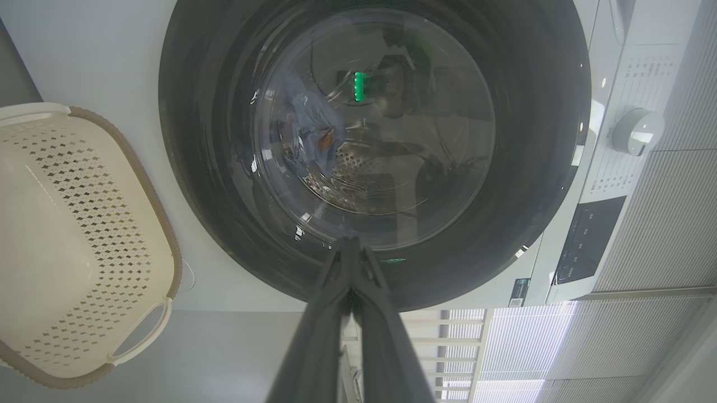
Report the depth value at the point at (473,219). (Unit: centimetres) 36.6 cm.
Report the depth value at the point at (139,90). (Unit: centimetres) 33.2 cm.
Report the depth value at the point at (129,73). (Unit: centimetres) 32.1 cm.
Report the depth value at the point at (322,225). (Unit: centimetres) 42.3 cm.
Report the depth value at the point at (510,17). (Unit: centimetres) 26.2 cm.
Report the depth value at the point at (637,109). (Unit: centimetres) 31.1 cm.
